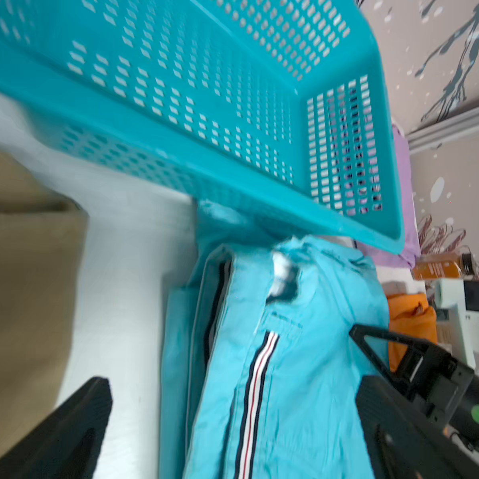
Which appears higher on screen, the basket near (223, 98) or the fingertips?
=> The basket near (223, 98)
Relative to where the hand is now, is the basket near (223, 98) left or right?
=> Left
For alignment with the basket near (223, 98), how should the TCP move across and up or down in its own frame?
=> Left 1.4cm and up 8.0cm
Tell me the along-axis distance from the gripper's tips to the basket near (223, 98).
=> 24.6cm
